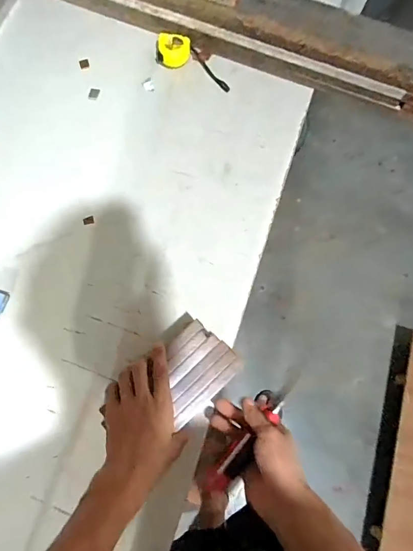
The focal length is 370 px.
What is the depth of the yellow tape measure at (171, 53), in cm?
71.8
